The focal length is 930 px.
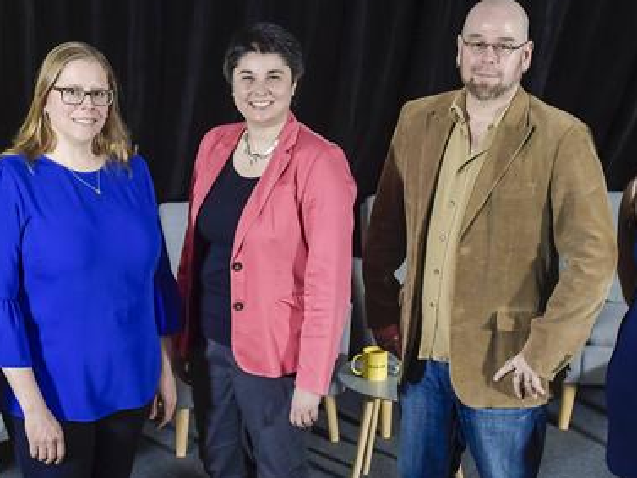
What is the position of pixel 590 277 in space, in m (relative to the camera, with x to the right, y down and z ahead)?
(0.56, 0.08, 1.96)

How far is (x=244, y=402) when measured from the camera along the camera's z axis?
7.08ft

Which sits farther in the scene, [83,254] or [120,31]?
[120,31]

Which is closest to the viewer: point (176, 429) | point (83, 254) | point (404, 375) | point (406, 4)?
point (83, 254)

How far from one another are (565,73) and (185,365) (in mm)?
2893

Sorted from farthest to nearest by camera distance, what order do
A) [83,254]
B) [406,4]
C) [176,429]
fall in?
[406,4]
[176,429]
[83,254]

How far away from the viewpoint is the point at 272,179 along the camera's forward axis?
2.04 m

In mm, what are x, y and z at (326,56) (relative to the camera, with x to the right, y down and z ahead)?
(37, -820, 4190)

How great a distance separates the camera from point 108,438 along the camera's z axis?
2019mm

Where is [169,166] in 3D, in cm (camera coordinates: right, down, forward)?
(-66, -32, 408)

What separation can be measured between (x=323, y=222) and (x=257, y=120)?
273 millimetres

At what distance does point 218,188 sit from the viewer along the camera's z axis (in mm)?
2144

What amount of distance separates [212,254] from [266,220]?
183 mm

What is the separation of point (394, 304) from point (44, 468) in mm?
923

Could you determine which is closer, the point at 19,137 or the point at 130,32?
the point at 19,137

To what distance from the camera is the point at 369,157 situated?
4377mm

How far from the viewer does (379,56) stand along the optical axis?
4276 mm

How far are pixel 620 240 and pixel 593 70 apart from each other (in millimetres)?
2530

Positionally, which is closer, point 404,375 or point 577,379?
point 404,375

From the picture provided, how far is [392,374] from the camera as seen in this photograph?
3191mm

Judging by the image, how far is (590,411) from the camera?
403 centimetres

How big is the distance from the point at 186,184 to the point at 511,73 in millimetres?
2392

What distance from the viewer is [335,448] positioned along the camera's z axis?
359cm
